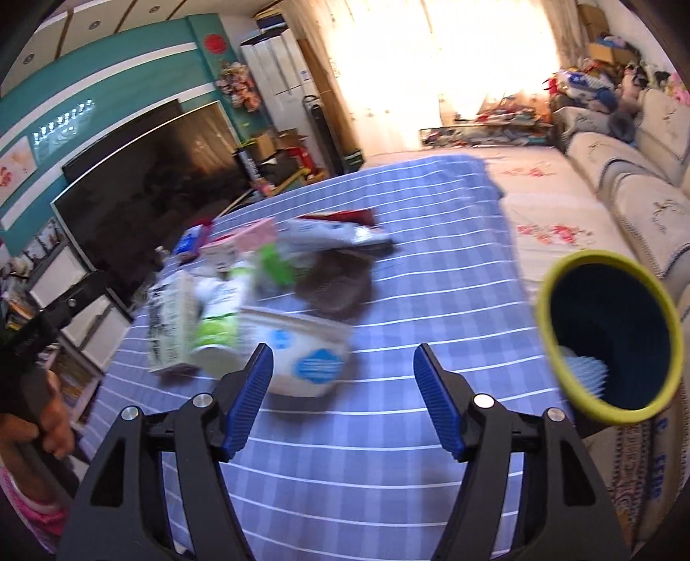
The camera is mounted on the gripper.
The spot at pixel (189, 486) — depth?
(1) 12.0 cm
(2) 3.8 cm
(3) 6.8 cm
(2) 3.8 cm
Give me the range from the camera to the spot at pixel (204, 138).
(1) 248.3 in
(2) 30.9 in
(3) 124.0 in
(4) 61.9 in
(4) 61.9 in
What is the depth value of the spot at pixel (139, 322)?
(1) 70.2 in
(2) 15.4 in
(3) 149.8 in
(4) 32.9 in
(2) 15.4 in
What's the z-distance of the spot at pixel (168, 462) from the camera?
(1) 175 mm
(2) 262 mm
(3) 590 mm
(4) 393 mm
(1) 175 mm
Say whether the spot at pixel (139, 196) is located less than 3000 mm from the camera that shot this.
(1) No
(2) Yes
(2) Yes
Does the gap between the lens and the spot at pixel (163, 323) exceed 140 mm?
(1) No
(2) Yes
(2) Yes
